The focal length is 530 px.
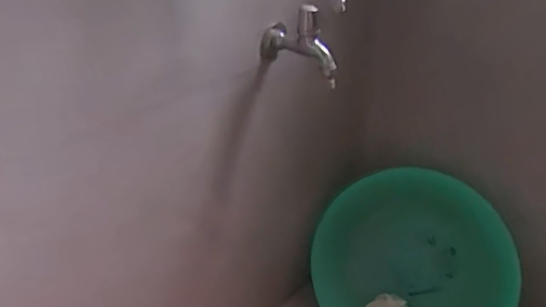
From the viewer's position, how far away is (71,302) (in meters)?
0.61

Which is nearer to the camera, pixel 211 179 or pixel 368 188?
pixel 211 179

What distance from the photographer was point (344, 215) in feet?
3.30

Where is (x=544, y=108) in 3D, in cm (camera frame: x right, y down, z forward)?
(49.9, -8.2, 96.8)

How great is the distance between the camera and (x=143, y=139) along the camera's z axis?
571mm

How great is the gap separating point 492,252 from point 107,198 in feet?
2.30

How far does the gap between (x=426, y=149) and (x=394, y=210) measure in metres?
0.13

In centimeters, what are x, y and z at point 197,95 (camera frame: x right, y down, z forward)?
(-8.9, -6.8, 62.5)

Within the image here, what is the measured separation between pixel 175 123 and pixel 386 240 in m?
0.54

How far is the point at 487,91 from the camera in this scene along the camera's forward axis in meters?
0.96

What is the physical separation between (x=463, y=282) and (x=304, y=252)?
300mm

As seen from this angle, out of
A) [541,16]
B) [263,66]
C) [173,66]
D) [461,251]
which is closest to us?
[173,66]

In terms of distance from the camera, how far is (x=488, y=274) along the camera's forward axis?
0.94m

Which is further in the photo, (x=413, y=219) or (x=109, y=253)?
(x=413, y=219)

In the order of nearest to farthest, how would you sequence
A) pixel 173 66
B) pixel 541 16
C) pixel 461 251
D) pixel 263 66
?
pixel 173 66 → pixel 263 66 → pixel 541 16 → pixel 461 251

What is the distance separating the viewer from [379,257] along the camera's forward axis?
3.283 ft

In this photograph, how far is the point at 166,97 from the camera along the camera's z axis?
23.52 inches

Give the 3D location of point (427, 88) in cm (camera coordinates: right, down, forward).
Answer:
(28.1, -11.8, 95.8)

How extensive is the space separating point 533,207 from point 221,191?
24.91 inches

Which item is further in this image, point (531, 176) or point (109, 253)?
point (531, 176)

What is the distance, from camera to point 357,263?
39.56 inches

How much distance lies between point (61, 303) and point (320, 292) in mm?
533
